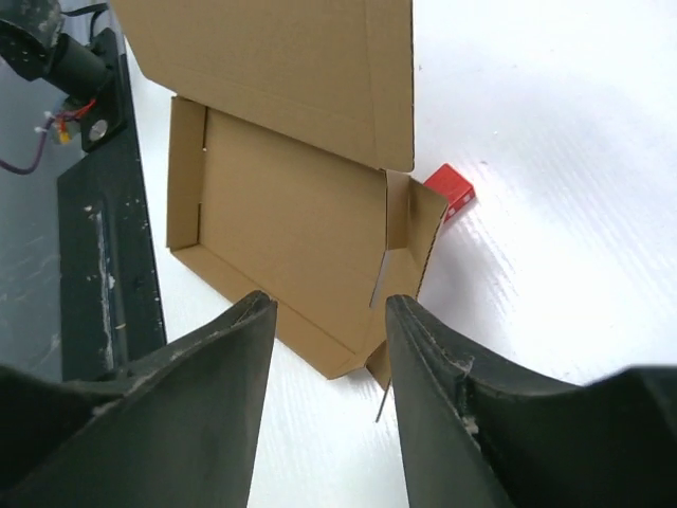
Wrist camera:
In this image, the depth of the point at (398,290) is roughly 24.4 centimetres.
Straight-line distance, the point at (398,290) to the point at (508,274): 7.7 centimetres.
Measured point to point, the point at (606,157) and the point at (591,94) are 4.9 centimetres apart.
The point at (221,151) appears at a camera distance of 33.2 centimetres.
Looking through the camera, the point at (591,94) is about 27.8 centimetres away.
The distance separating the point at (478,257) and the point at (221,151) is roughly 21.2 centimetres.
